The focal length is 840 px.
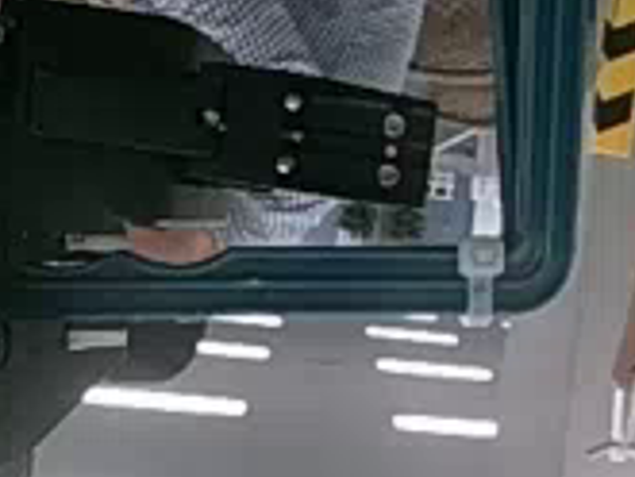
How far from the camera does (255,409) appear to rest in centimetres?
376.3

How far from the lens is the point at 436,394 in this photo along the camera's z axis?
12.645ft

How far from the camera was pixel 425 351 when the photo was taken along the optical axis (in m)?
4.02

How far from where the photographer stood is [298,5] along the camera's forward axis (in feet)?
3.42

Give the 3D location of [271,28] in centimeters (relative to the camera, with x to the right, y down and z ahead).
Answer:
(-4.6, -23.1, 96.5)

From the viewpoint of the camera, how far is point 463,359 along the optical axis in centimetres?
398.6

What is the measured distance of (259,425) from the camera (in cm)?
373.9

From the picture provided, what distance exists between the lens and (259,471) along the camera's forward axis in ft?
12.00

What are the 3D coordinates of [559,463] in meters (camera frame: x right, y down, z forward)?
(0.625, 0.584, 2.063)

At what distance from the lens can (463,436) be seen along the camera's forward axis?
3.72m

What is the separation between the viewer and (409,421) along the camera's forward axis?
12.339 feet

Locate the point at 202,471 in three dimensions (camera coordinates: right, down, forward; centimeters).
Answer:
(-48.5, 100.7, 366.3)
